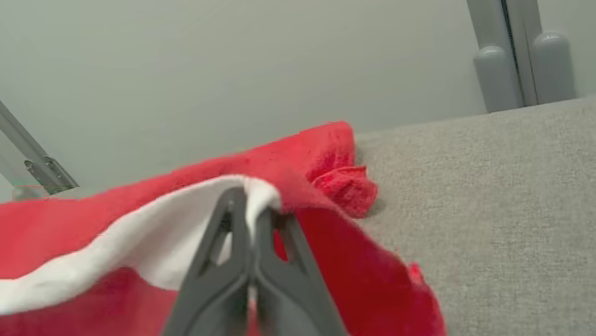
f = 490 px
camera-to-point at (346, 111) distance:
80 cm
depth excess of the point at (135, 147) over the point at (506, 138):
67 cm
3D distance between the point at (135, 147) and the point at (377, 208):
79 cm
estimated depth of the point at (377, 208):
33 cm
the point at (32, 46) observed depth:
90 cm
estimated 3D distance, the point at (506, 138) to the point at (367, 38):
40 cm
